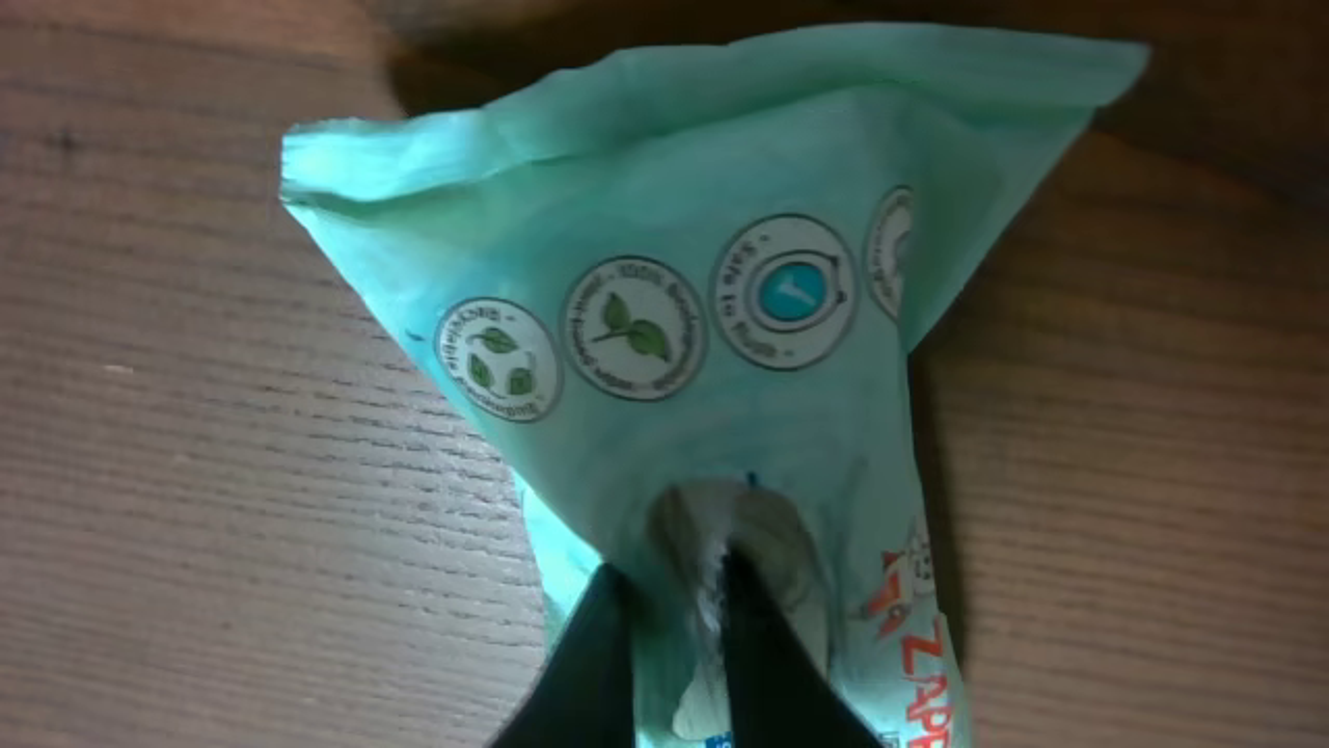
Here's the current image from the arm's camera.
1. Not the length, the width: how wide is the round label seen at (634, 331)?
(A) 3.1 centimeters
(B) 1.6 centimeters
(B)
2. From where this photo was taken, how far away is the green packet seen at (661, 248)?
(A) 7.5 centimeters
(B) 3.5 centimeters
(A)
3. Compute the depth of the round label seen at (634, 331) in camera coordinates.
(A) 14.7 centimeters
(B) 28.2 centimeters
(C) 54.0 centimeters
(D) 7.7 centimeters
(D)
